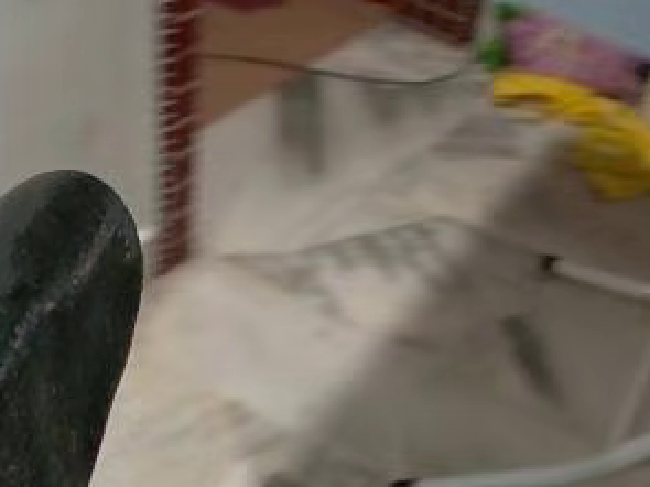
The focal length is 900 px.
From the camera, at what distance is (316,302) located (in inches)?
48.05

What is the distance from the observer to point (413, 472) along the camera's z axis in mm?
1038

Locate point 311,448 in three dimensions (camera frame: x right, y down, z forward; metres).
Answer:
(-0.015, 0.236, 1.048)

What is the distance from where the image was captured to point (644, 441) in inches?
34.53

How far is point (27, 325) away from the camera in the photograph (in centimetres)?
7.2

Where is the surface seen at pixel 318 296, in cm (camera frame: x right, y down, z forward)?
(-0.9, 7.2, 123.2)

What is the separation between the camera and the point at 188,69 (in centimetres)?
104.4

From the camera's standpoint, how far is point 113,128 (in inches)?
39.79

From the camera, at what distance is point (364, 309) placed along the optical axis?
4.017ft

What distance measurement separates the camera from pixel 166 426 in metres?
1.050

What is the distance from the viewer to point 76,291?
0.082m
